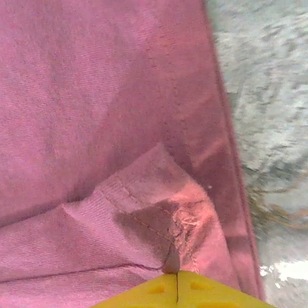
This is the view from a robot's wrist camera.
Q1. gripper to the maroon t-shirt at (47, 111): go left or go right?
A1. Left, judging by the image.

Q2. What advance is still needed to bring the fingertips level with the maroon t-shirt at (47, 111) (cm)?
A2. 4.3cm along the approach axis.

